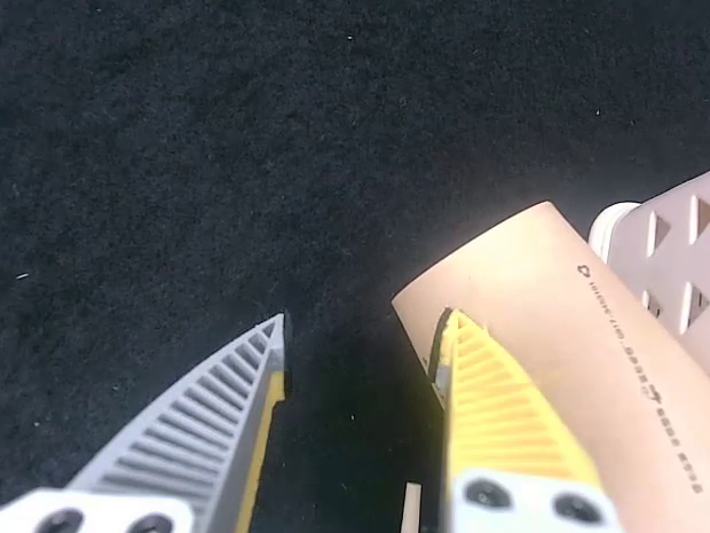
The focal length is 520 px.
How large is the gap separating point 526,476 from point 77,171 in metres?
0.156

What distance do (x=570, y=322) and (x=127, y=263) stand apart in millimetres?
129

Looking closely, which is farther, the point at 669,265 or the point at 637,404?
the point at 669,265

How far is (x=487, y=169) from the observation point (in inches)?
7.69

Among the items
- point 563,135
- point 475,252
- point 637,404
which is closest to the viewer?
point 637,404

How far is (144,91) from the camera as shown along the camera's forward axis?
0.176 meters

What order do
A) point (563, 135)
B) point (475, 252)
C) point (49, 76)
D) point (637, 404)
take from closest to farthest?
point (637, 404) < point (475, 252) < point (49, 76) < point (563, 135)

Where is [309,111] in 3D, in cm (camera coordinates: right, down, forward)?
(-1.6, -5.6, 18.7)

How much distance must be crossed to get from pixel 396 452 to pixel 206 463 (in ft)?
0.313

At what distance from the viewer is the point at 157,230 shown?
0.546 feet

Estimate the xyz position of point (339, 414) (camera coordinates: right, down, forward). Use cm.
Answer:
(-0.5, 4.6, 16.4)

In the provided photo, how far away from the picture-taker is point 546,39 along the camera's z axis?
0.704 feet

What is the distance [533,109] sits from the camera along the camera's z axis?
0.673 feet

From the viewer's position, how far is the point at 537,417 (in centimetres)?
9.7

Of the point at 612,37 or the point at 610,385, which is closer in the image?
the point at 610,385

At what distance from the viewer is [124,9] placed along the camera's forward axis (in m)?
0.182

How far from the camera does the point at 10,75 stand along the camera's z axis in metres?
0.169

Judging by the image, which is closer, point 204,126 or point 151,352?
point 151,352

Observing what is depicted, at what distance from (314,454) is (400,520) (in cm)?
3.3

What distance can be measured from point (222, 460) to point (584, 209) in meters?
0.167

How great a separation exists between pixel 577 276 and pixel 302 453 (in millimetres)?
94

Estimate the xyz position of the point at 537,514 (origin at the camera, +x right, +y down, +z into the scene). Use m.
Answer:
(0.025, 0.035, 0.074)

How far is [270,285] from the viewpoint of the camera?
169 millimetres
